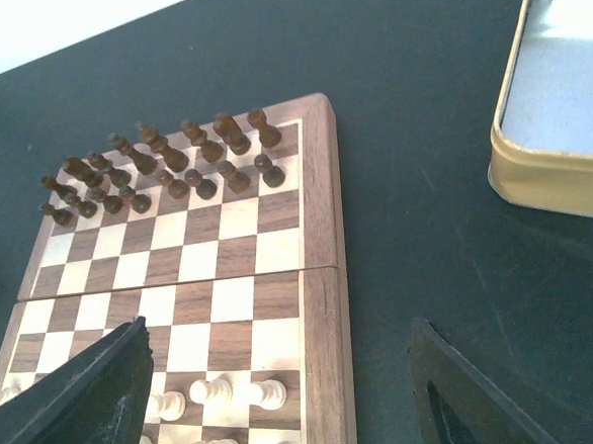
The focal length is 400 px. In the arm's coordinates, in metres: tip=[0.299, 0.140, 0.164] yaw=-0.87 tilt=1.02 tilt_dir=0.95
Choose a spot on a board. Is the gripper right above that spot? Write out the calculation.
Board: at (215, 268)
Where the gripper would land: (385, 392)
Offset right in the picture ≈ -0.100 m
Offset up in the picture ≈ 0.079 m
Picture right, in the arm's axes = (cos(yaw), sin(yaw)) = (cos(-0.87), sin(-0.87)) = (0.645, -0.764)
Picture up, in the arm's axes = (-sin(yaw), cos(yaw)) = (0.764, 0.645)
Move = offset right × picture right + offset up × picture up = -0.100 × (0.645, -0.764) + 0.079 × (0.764, 0.645) = (-0.004, 0.127) m
Target = tip + move = (0.299, 0.140) + (-0.004, 0.127) = (0.295, 0.267) m
Length of the move = √((-0.004)² + 0.127²) = 0.127 m
Lined up (within 0.02 m)? 0.127 ≥ 0.02, so no
